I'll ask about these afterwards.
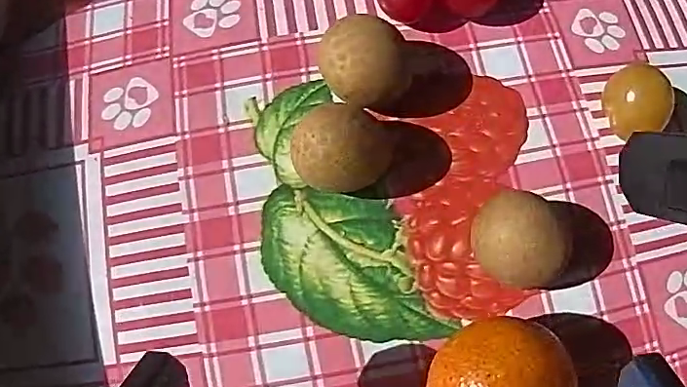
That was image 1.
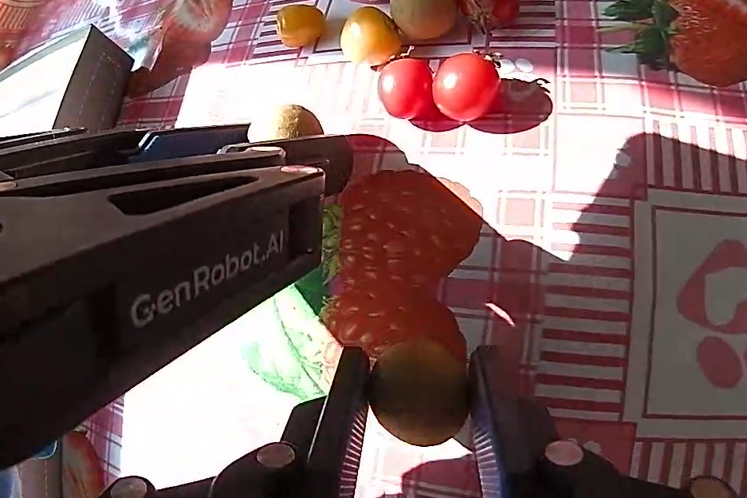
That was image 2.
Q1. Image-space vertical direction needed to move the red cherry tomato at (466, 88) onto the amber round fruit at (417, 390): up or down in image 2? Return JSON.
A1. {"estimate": "down"}

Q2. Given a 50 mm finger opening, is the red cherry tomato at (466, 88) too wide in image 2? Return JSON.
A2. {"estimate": false}

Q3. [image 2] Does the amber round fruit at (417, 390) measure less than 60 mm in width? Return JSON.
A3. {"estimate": true}

